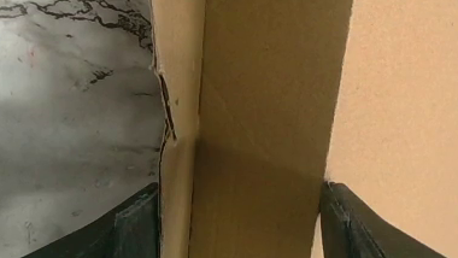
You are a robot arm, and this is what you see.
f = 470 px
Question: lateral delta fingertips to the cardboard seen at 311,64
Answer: 0.8 in right.

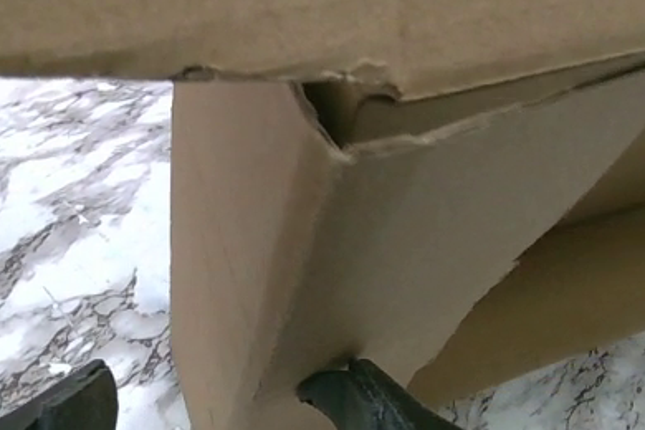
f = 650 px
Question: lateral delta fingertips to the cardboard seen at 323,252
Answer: 0.7 in right.

